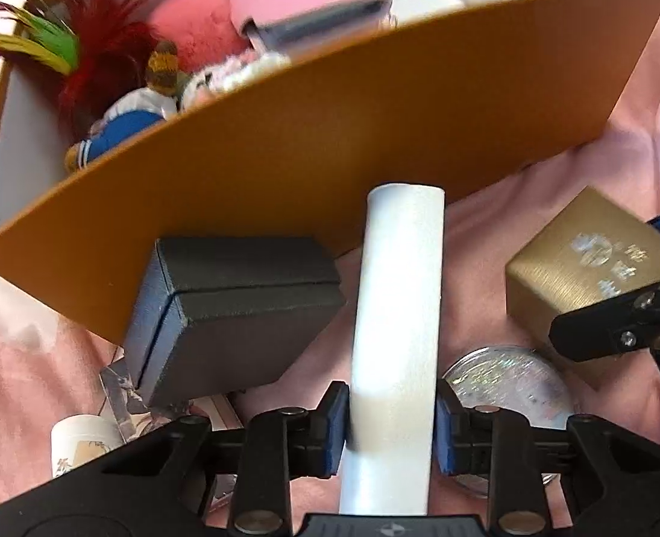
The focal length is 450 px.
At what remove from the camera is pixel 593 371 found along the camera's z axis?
6.57 inches

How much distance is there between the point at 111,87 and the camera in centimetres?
21.9

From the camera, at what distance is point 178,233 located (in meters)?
0.151

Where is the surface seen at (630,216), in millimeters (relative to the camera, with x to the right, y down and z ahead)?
(122, -22, 153)

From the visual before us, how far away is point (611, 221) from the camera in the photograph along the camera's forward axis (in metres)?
0.155

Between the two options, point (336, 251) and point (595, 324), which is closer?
point (595, 324)

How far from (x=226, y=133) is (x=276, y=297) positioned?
0.199 ft

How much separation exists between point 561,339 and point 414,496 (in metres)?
0.074

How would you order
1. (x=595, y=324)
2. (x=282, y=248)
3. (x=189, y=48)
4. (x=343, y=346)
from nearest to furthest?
(x=595, y=324) → (x=282, y=248) → (x=343, y=346) → (x=189, y=48)

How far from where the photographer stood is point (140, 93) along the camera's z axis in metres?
0.216

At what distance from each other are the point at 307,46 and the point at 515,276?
157mm

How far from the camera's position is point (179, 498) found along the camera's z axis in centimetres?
6.6

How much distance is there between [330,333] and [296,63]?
0.418ft

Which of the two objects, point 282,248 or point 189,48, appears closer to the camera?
point 282,248

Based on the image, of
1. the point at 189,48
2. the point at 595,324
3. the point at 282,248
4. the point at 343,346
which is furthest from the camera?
the point at 189,48

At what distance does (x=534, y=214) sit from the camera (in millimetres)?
211

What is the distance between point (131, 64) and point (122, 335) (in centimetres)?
14.6

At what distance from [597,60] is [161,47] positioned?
0.727ft

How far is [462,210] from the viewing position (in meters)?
0.221

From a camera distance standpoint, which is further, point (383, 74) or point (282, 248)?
point (282, 248)

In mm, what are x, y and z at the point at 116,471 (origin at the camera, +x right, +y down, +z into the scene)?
(-43, 38, 74)

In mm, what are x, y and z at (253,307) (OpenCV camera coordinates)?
(-26, 13, 152)

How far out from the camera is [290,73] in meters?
0.118
